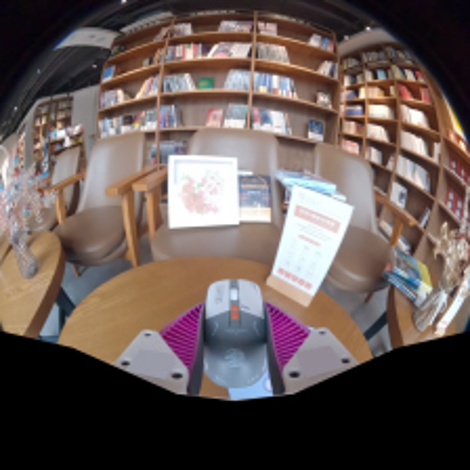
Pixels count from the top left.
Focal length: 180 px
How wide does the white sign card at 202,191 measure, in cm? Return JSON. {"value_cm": 28.5}
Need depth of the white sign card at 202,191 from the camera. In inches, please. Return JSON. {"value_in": 28.5}
